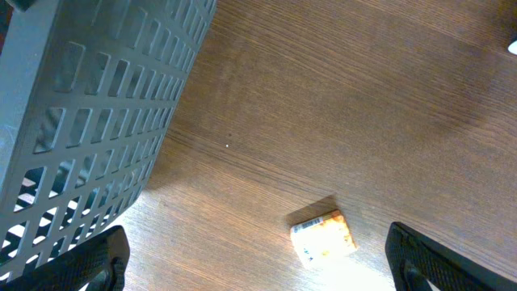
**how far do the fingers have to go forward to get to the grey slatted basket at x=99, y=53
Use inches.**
about 3.5 in

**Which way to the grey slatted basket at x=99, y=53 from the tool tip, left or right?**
left

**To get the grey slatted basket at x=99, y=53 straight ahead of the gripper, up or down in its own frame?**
up

